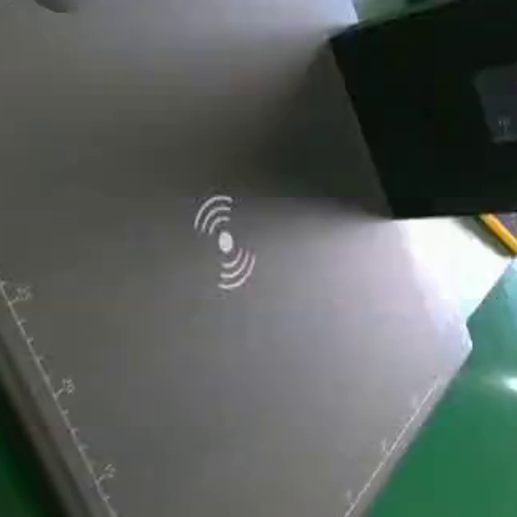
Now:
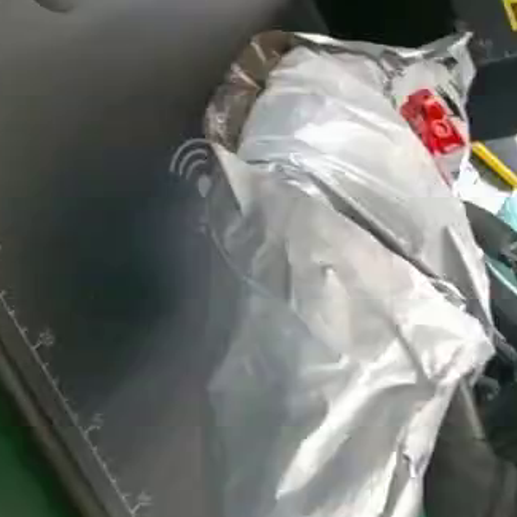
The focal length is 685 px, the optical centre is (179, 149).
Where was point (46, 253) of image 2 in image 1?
[74, 302]
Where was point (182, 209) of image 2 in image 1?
[204, 264]
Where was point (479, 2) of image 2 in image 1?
[499, 83]
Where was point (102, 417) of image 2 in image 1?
[115, 467]
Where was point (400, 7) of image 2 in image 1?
[421, 80]
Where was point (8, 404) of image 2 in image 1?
[26, 448]
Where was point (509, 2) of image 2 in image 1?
out of view
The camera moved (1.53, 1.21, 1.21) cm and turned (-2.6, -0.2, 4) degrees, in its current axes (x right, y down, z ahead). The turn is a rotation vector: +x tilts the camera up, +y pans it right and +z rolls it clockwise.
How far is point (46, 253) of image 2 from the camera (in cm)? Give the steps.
In image 1: (74, 302)
Lens distortion: small
Without the rotation = (74, 302) rotated by (2.6, 0.2, -4) degrees = (87, 276)
Shift in x = 87 - 46 = 41 px
Pixels from centre = 87 - 179 = -92 px
Depth = (focal length * move right - pixels from centre * move ahead) / shift = (685 * 1.53 - (-92) * 1.21) / 41 = (1048.05 - (-111.32)) / 41 = 1159.37 / 41 = 28.3 cm
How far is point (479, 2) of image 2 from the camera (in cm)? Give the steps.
In image 1: (499, 83)
Lens distortion: small
Without the rotation = (499, 83) rotated by (2.6, 0.2, -4) degrees = (497, 29)
Shift in y = 29 - 2 = 27 px
Pixels from centre = 29 - 149 = -120 px
Depth = (focal length * move down - pixels from centre * move ahead) / shift = (685 * 1.21 - (-120) * 1.21) / 27 = (828.85 - (-145.2)) / 27 = 974.05 / 27 = 36.1 cm
